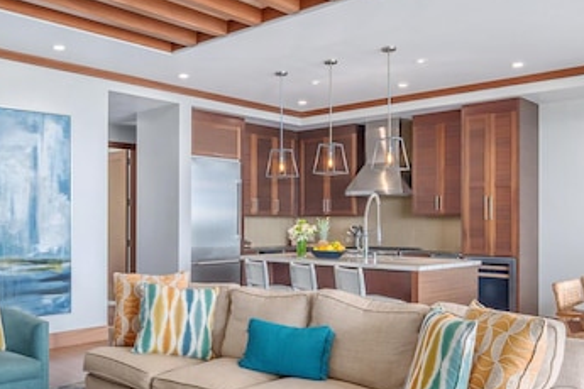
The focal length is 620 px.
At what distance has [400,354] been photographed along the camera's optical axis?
2977 millimetres

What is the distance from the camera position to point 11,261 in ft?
18.2

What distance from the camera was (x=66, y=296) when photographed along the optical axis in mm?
6010

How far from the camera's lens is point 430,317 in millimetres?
2792

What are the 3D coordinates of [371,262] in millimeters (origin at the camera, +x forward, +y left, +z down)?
(5847, -732, 646)

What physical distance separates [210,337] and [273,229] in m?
5.91

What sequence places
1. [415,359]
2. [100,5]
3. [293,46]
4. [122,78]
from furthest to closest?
1. [122,78]
2. [293,46]
3. [100,5]
4. [415,359]

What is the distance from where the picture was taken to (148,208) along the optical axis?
25.3 feet

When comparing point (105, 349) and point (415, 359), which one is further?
point (105, 349)

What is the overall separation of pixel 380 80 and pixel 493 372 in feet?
16.5

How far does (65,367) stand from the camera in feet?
16.9

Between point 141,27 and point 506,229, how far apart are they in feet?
15.1

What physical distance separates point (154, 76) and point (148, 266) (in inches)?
93.1

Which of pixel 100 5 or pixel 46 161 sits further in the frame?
pixel 46 161

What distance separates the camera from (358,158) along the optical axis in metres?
8.98

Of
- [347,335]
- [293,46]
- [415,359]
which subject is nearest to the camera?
[415,359]

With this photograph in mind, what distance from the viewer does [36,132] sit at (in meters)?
5.84

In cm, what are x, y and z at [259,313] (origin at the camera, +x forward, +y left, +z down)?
(356, 19, 69)

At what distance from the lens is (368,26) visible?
16.7 feet

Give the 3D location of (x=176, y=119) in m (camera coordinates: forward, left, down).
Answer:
(7.44, 1.38, -0.89)

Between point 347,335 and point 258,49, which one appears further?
point 258,49

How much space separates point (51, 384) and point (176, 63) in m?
3.26

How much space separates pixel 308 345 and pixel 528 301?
504 cm
